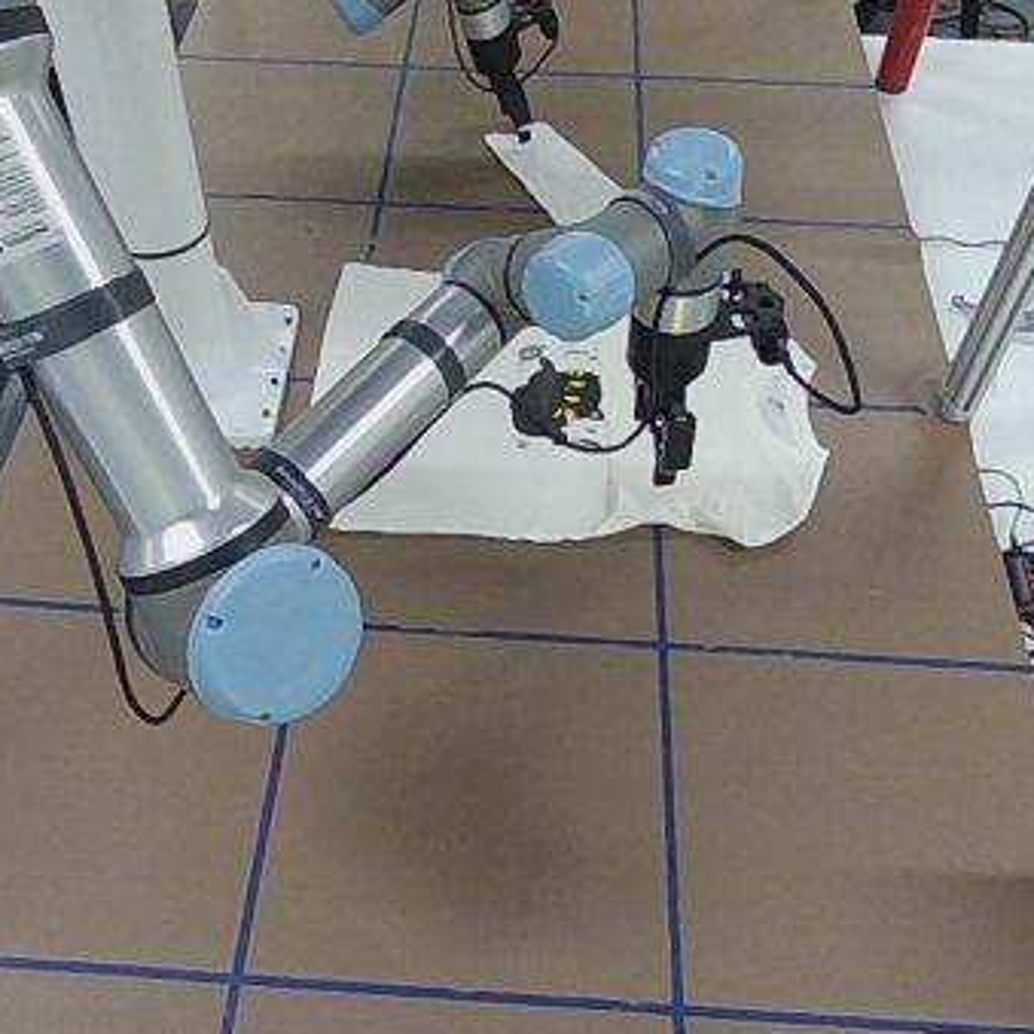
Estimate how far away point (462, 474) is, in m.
1.378
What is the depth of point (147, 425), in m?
0.654
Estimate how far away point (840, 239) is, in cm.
164.8
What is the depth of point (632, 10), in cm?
206.2
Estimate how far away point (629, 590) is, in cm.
127.7
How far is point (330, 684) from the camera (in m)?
0.730
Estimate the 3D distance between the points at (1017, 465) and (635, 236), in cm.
94.0
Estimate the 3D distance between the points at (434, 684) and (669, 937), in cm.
35.5
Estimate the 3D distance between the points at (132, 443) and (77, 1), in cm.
64.2
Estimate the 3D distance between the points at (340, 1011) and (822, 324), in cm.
113.0
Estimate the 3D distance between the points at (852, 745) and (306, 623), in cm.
69.2
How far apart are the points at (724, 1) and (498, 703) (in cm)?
160.2
